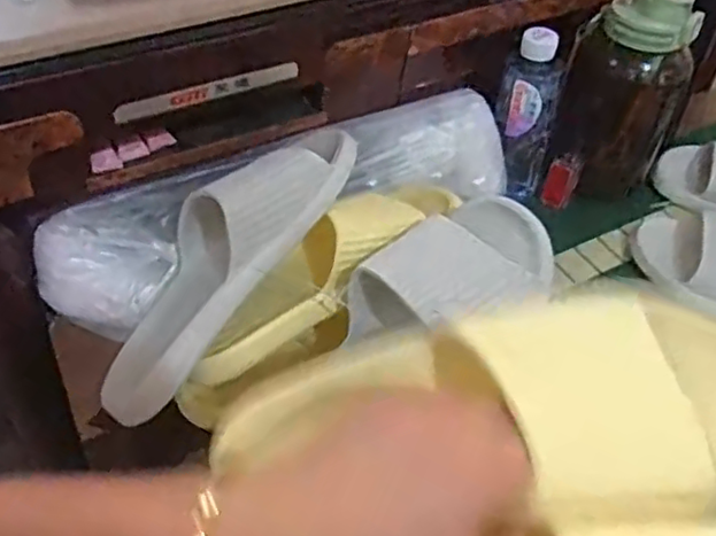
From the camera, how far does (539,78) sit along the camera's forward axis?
68.7cm

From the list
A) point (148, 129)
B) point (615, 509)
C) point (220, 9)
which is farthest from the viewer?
point (148, 129)

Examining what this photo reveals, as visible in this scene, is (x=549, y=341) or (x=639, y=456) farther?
(x=549, y=341)

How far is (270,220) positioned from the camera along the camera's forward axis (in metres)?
0.52

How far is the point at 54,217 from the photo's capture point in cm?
56.8

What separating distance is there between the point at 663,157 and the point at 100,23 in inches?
25.43

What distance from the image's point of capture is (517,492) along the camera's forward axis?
27.7 centimetres

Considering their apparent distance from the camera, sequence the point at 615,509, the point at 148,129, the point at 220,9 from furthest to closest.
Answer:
the point at 148,129 → the point at 220,9 → the point at 615,509

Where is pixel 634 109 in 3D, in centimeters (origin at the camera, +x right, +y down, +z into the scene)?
(27.6, -15.9, 72.1)

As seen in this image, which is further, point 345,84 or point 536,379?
point 345,84

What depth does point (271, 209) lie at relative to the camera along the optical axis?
0.52 meters

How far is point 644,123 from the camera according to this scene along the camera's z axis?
28.59 inches

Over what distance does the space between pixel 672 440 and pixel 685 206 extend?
1.675ft

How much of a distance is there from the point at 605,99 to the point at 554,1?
112 millimetres

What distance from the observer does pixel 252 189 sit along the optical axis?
515 millimetres

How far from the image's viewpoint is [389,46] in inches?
23.75

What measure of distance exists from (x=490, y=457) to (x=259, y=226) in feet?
0.92

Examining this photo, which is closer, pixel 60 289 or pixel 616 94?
pixel 60 289

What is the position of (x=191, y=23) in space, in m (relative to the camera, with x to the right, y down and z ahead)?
(-0.120, -0.176, 0.503)

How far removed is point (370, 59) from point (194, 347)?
0.28m

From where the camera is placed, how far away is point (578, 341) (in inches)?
13.07

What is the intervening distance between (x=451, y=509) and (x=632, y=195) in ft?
1.94

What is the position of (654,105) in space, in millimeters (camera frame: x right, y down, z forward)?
(293, -162, 715)
